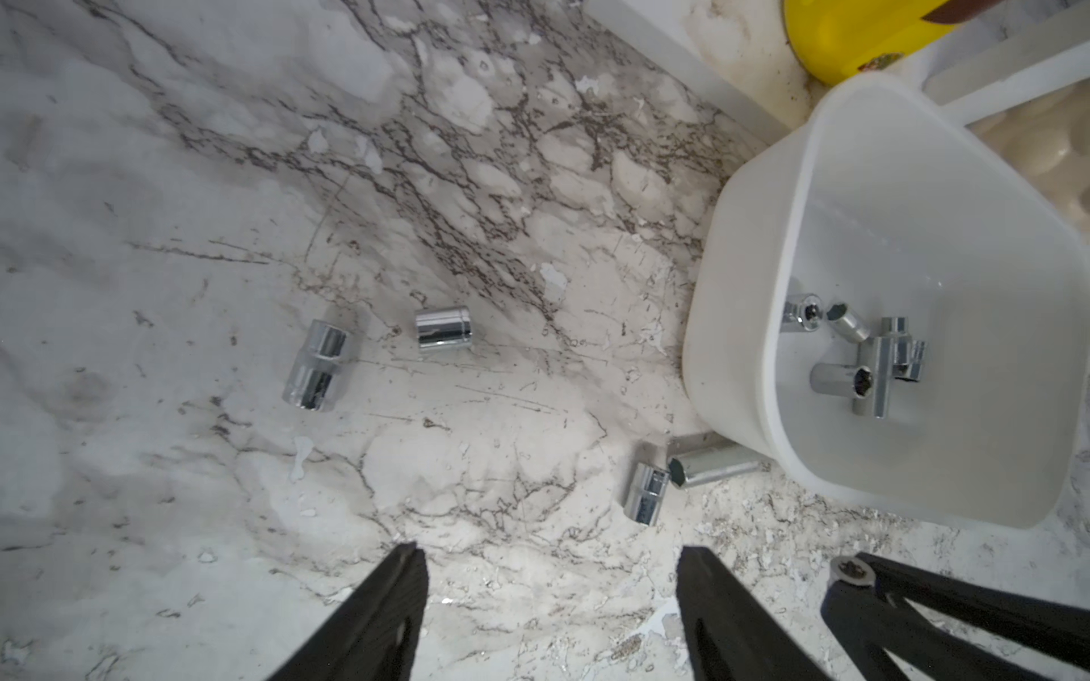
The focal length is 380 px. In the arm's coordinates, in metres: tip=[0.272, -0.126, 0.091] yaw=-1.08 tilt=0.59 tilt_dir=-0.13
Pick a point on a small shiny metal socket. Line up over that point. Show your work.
Small shiny metal socket: pixel (444, 332)
Going straight down, the gripper lands at: (483, 468)
Offset right in the image ~ -0.018 m
Offset up in the image ~ 0.056 m
Image right, in the arm's axes = (cos(yaw), sin(yaw)) = (cos(-1.08), sin(-1.08)) = (0.471, -0.882)
Image up, in the arm's axes = (-sin(yaw), cos(yaw)) = (0.882, 0.471)
Move = offset right * image right + offset up * image up = -0.018 * (0.471, -0.882) + 0.056 * (0.882, 0.471) = (0.041, 0.042) m
New position = tip + move = (0.272, -0.126) + (0.041, 0.042) = (0.313, -0.084) m
Distance to move = sqrt(0.041**2 + 0.042**2) = 0.059 m
Lined up before moving (within 0.02 m)? 0.059 >= 0.02, so no
